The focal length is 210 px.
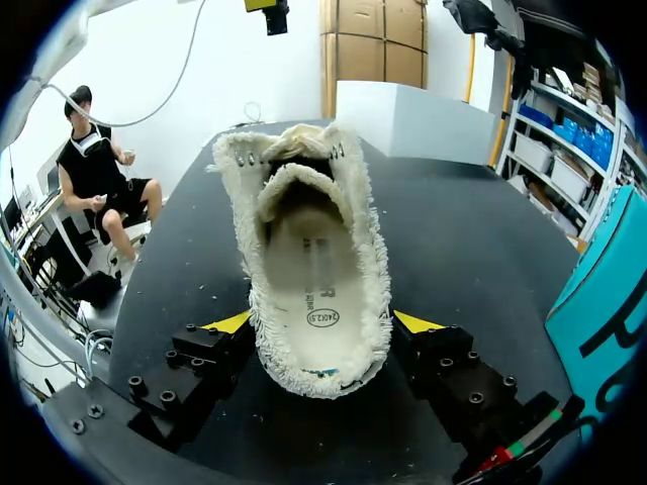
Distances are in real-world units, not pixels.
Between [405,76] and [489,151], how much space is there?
1244 millimetres

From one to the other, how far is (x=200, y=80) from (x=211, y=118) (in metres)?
0.324

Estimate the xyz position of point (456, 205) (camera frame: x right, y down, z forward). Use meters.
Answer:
(0.180, -0.045, 0.246)

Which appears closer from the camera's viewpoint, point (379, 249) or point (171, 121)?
point (379, 249)

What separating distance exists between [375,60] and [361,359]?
5.325ft

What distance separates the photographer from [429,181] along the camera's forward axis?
295 millimetres

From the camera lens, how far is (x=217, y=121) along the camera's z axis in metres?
1.224

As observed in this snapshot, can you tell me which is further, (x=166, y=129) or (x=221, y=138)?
(x=166, y=129)

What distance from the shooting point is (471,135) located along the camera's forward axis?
1.140 ft

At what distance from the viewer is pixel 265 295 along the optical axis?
91 mm

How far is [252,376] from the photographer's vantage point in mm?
101

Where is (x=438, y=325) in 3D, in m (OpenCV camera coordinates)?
(0.051, 0.039, 0.080)

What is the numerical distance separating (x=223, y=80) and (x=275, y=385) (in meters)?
1.632

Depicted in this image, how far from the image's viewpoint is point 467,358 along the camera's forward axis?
5.9cm

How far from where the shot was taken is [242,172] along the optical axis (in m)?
0.113

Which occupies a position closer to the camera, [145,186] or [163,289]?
[163,289]

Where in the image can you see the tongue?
(304, 181)

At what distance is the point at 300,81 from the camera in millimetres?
1172
